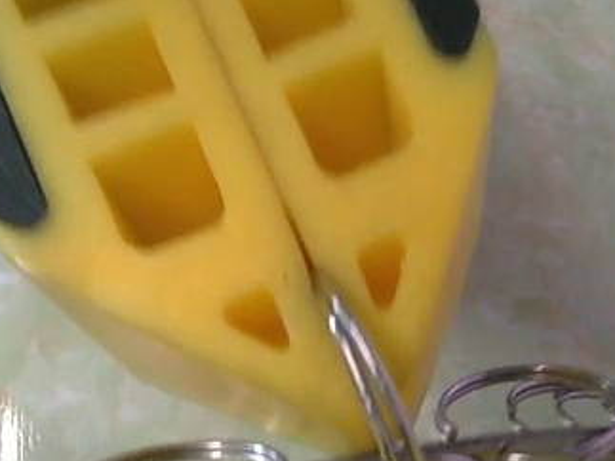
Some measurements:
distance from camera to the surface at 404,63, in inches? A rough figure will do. 3 in
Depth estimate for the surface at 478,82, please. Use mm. 72 mm
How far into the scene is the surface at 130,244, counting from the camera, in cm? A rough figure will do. 7 cm
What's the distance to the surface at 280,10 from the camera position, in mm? 75 mm
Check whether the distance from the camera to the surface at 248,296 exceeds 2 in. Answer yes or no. Yes
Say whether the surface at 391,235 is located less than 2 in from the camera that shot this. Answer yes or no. No
